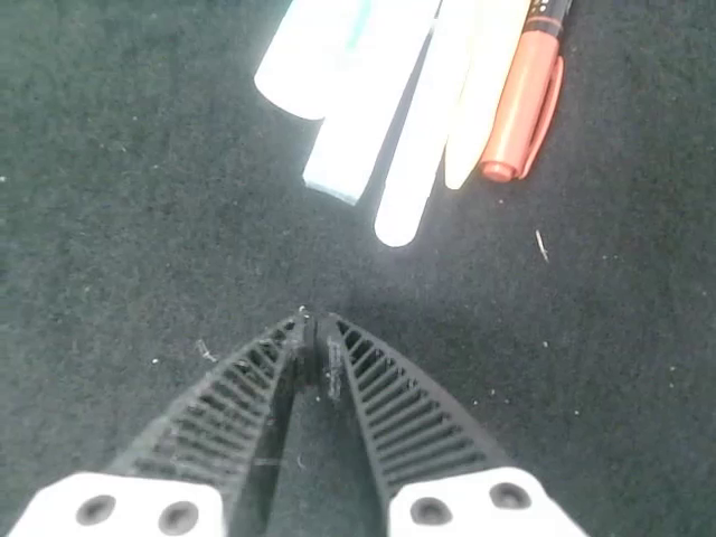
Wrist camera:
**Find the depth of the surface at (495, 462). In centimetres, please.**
8.4 centimetres.

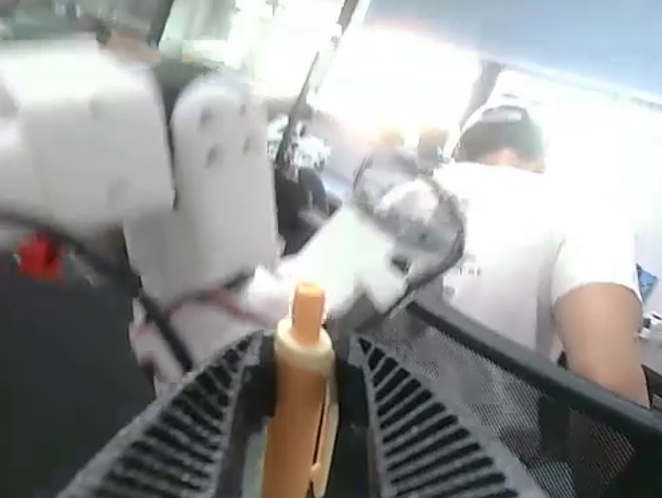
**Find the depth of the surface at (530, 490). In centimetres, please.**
8.3 centimetres.

